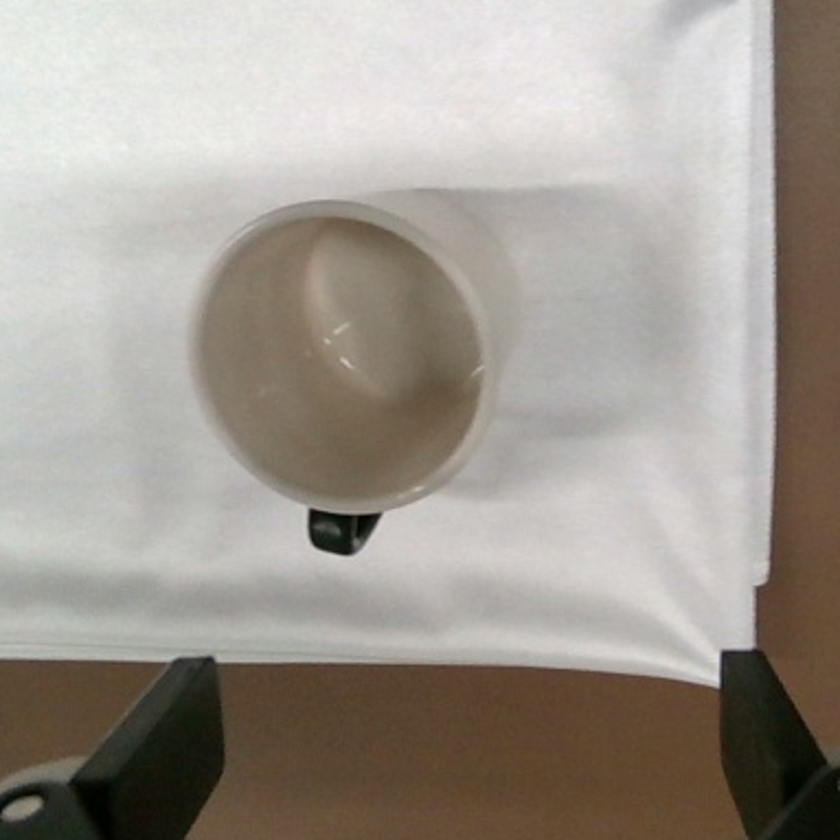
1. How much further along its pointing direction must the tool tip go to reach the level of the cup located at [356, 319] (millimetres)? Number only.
176
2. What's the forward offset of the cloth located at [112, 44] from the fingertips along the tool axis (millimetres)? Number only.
175
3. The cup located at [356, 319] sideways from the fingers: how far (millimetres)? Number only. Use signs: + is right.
-55
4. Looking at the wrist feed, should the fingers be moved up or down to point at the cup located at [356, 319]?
up
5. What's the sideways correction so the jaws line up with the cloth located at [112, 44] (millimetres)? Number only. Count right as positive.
-145
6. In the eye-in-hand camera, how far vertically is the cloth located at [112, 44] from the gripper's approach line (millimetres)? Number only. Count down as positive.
-159
